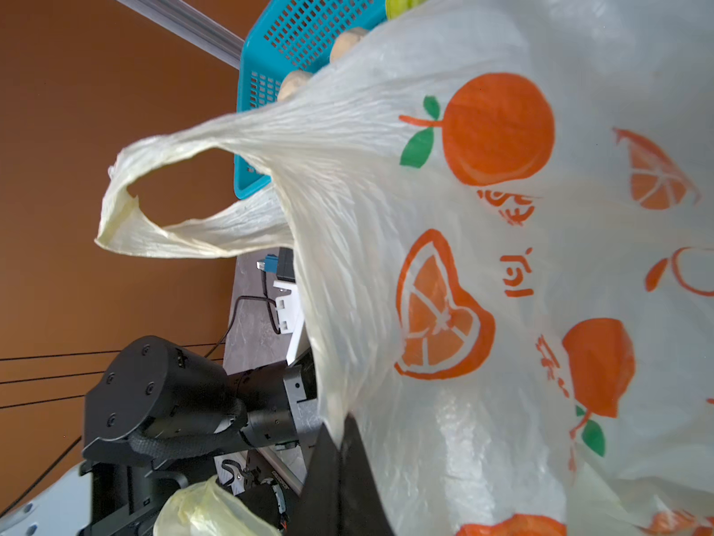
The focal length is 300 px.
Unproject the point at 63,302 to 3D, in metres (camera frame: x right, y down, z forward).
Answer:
(-0.514, 0.056, 0.494)

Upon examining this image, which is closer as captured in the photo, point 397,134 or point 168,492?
point 397,134

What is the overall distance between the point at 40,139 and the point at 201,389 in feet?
1.824

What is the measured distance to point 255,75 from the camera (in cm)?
50.1

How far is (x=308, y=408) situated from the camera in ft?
0.667

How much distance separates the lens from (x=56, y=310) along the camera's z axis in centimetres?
48.9

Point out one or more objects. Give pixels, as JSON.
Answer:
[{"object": "pale-yellow plastic bag", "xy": [476, 278]}]

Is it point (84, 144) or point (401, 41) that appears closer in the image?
point (401, 41)

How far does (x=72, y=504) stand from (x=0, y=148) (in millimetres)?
528

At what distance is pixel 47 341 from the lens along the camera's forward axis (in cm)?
48.4

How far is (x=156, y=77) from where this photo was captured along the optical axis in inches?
22.01

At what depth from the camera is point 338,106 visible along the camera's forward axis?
13.1 cm

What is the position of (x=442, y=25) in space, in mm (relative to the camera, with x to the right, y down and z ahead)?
(40, -108, 144)

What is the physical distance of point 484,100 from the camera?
154mm

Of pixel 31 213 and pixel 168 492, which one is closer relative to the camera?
pixel 168 492

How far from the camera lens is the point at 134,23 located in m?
0.527

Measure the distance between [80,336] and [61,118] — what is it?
0.352m

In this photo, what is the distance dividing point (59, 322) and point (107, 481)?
0.435 meters
